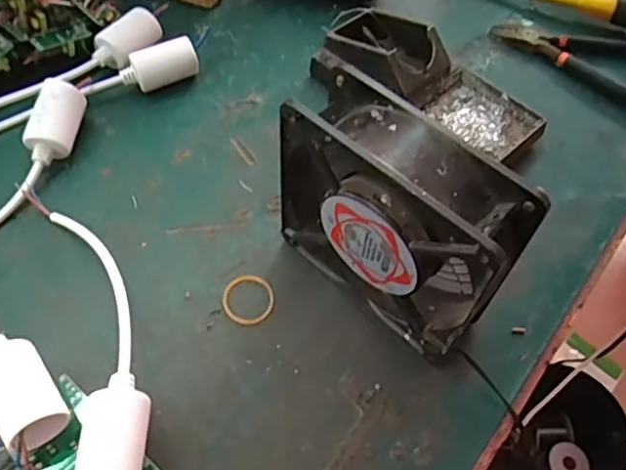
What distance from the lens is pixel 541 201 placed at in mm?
234

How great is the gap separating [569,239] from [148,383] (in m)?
0.265

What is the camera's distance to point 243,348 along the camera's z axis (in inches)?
12.66

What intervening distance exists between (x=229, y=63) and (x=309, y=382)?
10.08 inches

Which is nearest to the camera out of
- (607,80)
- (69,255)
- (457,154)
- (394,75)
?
(457,154)

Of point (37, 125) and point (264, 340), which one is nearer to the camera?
point (264, 340)

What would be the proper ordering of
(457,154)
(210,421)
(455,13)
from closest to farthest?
(457,154), (210,421), (455,13)

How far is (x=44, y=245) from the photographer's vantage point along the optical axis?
1.151 feet

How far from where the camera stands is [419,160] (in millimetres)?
245

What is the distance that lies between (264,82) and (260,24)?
0.070 m

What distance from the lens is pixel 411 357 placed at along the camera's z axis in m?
0.322

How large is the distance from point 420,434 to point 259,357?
0.093 m

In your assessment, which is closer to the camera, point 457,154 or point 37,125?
point 457,154

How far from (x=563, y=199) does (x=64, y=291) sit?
1.033ft

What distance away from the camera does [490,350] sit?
324 mm

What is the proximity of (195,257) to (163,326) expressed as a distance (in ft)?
0.147

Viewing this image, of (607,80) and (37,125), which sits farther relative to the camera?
(607,80)

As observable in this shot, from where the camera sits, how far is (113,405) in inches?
10.55

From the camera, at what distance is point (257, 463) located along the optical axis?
29.1 centimetres

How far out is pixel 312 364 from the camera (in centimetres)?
31.8

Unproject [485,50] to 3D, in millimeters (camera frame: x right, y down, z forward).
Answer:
(141, -150, 462)

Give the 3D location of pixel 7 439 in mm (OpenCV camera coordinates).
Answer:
(-131, 87, 259)

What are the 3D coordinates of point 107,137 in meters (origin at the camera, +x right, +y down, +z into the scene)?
(-0.140, -0.067, 0.400)
